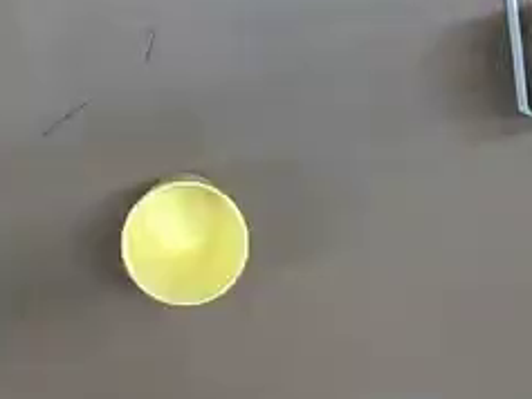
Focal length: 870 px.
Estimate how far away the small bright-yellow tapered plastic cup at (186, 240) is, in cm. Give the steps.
True size ≈ 7.8 cm
Opposite edges: (140, 287), (229, 198)
Apparent size = sqrt((229 - 140)^2 + (287 - 198)^2) = 126 px
Distance from the camera = focal length * true size / apparent size = 870 * 7.8 / 126 = 53.9 cm
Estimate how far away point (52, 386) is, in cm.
61.1
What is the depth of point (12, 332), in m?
0.61
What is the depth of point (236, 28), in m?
0.58
